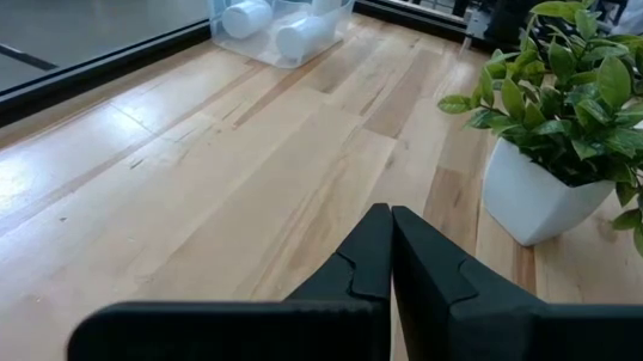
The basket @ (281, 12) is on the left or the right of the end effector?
Looks like left.
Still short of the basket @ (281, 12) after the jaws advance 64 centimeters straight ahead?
no
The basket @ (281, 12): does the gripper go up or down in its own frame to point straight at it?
It's up.
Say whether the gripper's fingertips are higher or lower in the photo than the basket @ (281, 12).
The gripper's fingertips are lower in the photo.
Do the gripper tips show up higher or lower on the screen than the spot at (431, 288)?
The gripper tips are higher in the image.
